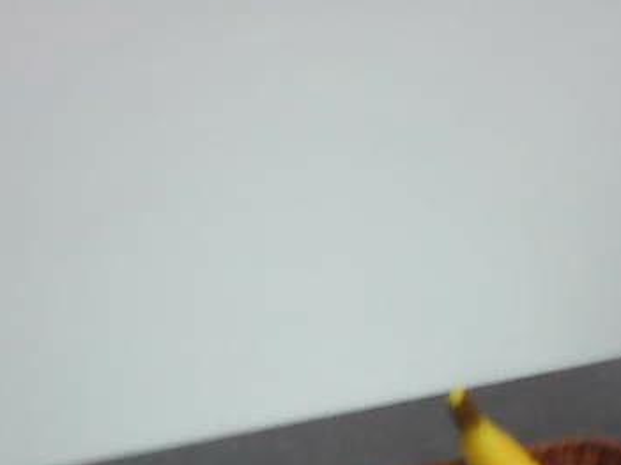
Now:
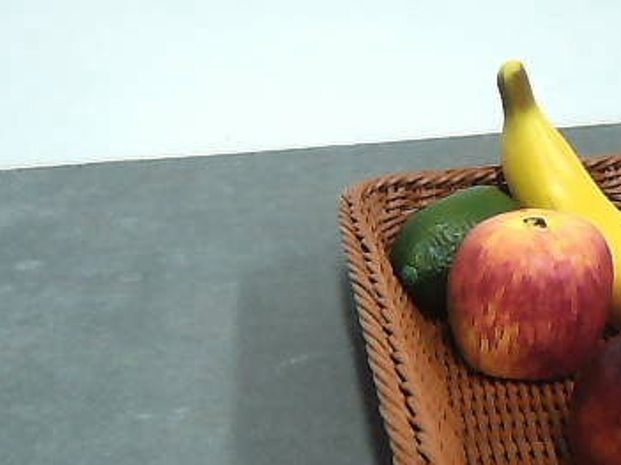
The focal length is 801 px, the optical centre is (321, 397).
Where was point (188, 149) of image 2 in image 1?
[187, 437]
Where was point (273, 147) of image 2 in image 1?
[263, 425]
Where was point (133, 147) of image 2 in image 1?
[138, 441]
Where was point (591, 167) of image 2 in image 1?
[544, 455]
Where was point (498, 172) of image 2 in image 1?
out of view
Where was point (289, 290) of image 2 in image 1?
out of view
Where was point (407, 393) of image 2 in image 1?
out of view
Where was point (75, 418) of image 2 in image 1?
out of view
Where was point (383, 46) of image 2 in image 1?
[350, 333]
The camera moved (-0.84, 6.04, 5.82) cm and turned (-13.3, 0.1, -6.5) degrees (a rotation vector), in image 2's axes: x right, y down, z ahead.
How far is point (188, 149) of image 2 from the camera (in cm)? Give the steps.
Match in image 1: (187, 437)
Lens distortion: small
Corrected for the turn = (187, 437) rotated by (13.3, -0.1, 6.5) degrees = (190, 234)
Parallax in y = 234 - 149 = 85 px
Pixels from centre = 234 - 397 = -163 px
Depth = (focal length * move down - pixels from centre * move ahead) / parallax = (801 * 6.04 - (-163) * 5.82) / 85 = (4838.04 - (-948.66)) / 85 = 5786.7 / 85 = 68.1 cm
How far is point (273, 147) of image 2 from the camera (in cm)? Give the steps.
Match in image 1: (263, 425)
Lens distortion: small
Corrected for the turn = (263, 425) rotated by (13.3, -0.1, 6.5) degrees = (268, 230)
Parallax in y = 230 - 147 = 83 px
Pixels from centre = 230 - 397 = -167 px
Depth = (focal length * move down - pixels from centre * move ahead) / parallax = (801 * 6.04 - (-167) * 5.82) / 83 = (4838.04 - (-971.94)) / 83 = 5809.98 / 83 = 70.0 cm
